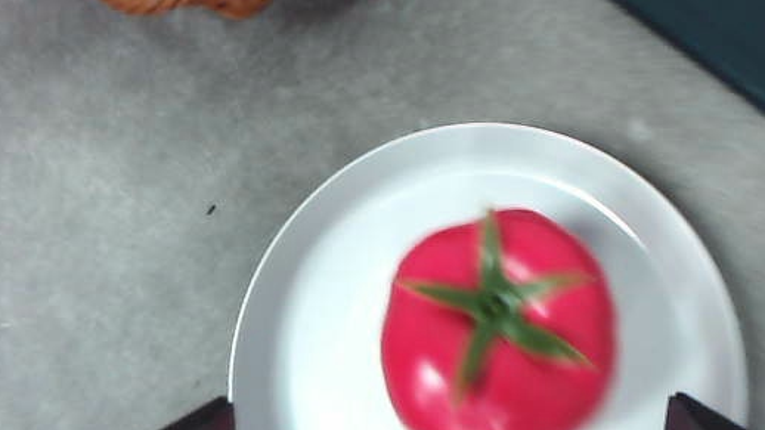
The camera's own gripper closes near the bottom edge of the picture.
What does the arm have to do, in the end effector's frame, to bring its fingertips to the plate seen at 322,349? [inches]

2.0 left / 2.3 down / 5.2 forward

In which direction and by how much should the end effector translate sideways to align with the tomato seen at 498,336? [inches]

0.5 right

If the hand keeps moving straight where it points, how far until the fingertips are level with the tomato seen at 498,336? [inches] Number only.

2.7

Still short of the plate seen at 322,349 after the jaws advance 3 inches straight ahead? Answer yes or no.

yes

